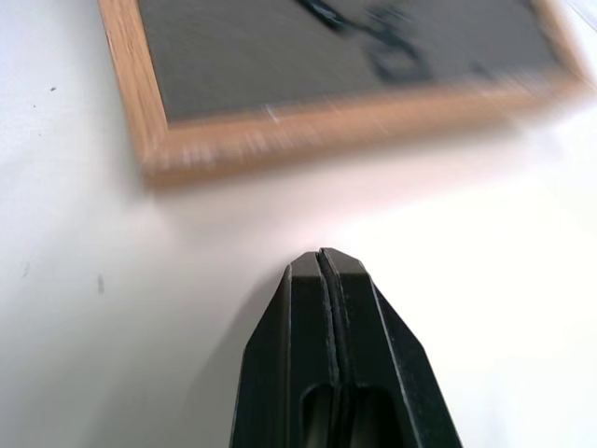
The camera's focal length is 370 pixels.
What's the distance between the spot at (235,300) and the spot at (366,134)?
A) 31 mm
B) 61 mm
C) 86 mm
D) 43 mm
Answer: B) 61 mm
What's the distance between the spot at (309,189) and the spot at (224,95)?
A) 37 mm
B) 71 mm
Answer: A) 37 mm
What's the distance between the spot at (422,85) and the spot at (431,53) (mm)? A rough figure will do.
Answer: 15 mm
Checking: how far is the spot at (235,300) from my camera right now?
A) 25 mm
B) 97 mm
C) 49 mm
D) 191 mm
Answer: B) 97 mm
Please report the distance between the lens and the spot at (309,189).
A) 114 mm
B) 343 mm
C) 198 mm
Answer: A) 114 mm
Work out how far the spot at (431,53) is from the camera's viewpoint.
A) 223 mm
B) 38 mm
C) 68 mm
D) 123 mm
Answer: D) 123 mm
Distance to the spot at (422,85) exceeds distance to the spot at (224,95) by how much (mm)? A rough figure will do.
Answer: 20 mm
